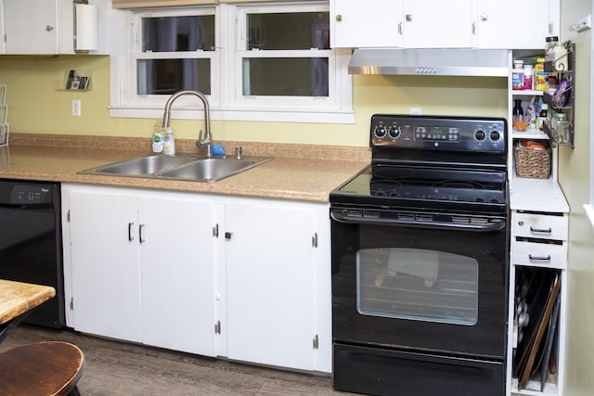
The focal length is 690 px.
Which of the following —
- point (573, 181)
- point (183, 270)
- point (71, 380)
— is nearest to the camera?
point (71, 380)

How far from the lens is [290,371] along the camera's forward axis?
10.1 ft

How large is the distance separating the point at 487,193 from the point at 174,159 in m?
1.73

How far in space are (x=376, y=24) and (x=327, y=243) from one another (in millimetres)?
1013

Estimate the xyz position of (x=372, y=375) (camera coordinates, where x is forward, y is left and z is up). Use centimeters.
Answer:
(283, -31, -73)

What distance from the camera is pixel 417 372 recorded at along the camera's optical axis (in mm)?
2758

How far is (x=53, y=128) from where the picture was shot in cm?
424

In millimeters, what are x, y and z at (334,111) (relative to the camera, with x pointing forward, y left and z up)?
(3543, -193, 442)

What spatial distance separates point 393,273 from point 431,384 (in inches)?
18.6

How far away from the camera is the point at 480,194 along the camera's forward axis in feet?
9.05

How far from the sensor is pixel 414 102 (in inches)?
134

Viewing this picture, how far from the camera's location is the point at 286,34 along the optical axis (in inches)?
145

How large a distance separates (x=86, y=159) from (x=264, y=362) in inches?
58.3

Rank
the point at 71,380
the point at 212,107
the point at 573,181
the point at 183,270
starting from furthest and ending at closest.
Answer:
the point at 212,107 → the point at 183,270 → the point at 573,181 → the point at 71,380

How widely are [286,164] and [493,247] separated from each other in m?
1.23

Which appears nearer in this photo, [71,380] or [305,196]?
[71,380]

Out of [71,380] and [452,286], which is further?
[452,286]

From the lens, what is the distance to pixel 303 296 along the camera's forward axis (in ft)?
9.56

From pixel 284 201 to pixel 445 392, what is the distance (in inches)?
39.4

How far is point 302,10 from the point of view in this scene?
11.8 feet

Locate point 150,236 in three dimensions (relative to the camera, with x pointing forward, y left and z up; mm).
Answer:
(3119, 659, -172)

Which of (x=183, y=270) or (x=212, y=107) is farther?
(x=212, y=107)

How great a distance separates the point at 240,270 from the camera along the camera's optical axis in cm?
299
